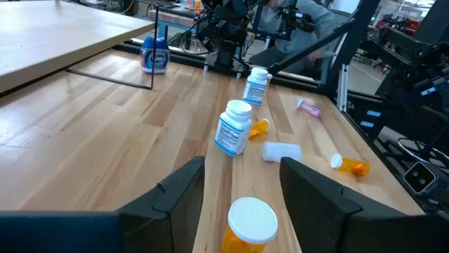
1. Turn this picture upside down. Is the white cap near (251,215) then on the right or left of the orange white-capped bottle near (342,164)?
right
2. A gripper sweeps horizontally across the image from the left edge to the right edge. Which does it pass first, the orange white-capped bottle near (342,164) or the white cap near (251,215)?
the white cap
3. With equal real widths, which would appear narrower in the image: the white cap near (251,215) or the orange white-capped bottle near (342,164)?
the orange white-capped bottle
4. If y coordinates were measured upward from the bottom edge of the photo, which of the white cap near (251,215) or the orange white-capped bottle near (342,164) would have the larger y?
the orange white-capped bottle
